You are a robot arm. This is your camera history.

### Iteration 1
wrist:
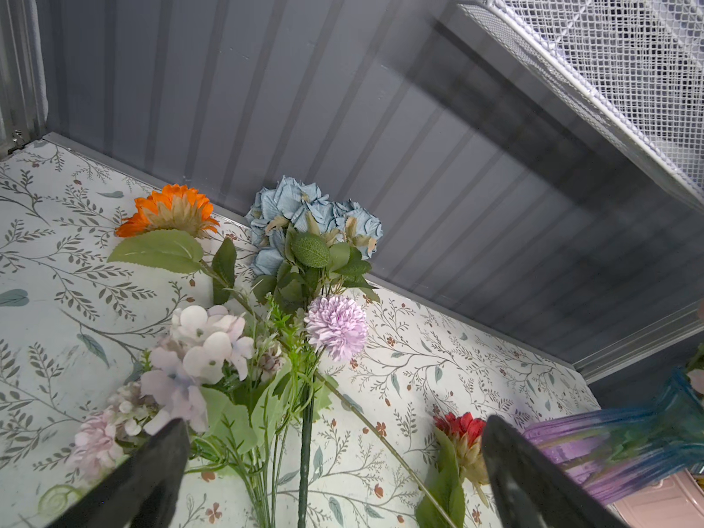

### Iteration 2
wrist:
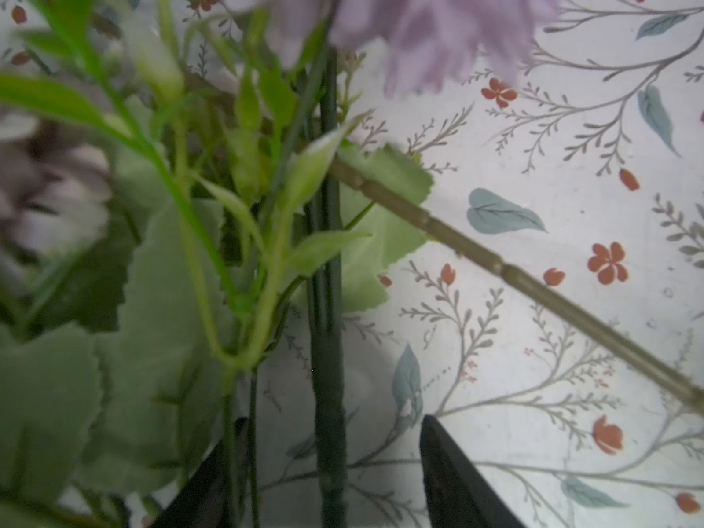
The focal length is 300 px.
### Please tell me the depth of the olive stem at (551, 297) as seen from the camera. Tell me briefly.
Approximately 4.7 inches.

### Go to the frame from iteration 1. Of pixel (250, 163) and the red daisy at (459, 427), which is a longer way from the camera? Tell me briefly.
Pixel (250, 163) is more distant.

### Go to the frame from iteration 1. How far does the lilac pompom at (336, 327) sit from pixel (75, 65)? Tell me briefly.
About 17.9 inches apart.

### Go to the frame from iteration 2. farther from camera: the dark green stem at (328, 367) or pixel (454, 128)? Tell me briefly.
Pixel (454, 128), it's more distant.

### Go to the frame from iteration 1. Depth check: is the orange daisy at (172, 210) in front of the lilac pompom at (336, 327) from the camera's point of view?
Nope

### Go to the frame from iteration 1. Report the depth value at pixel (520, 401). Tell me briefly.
Pixel (520, 401) sits about 21.7 inches away.

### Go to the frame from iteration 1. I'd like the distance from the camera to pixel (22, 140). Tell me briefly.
It's about 14.5 inches away.

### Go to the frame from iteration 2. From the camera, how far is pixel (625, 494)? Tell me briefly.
About 4.3 inches.

